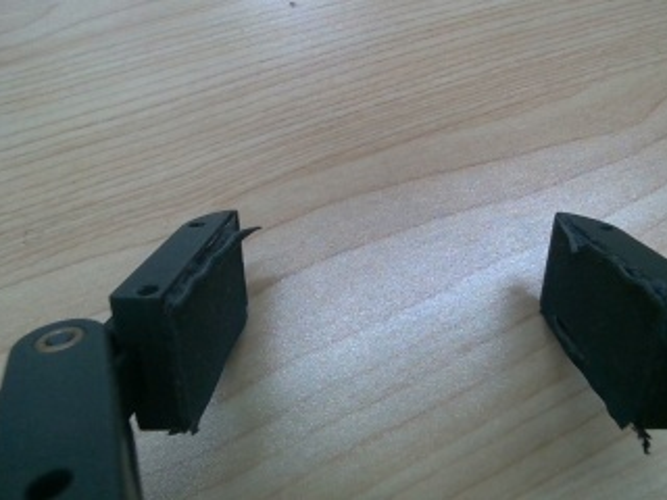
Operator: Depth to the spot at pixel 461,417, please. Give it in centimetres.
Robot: 9.2 centimetres
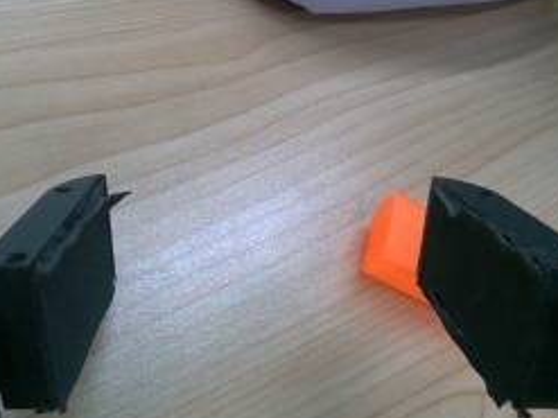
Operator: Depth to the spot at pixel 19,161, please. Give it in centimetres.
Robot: 11.4 centimetres
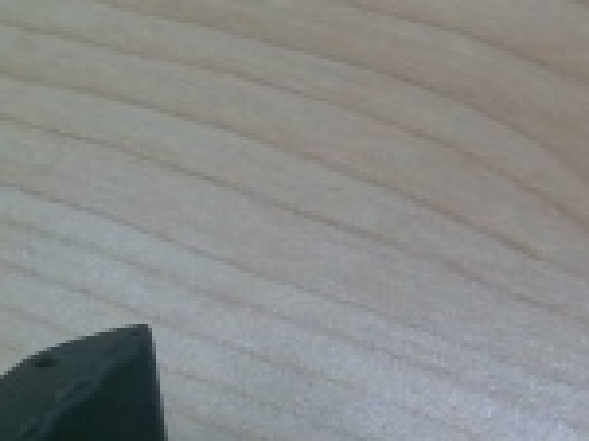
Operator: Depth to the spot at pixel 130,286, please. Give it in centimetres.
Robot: 11.6 centimetres
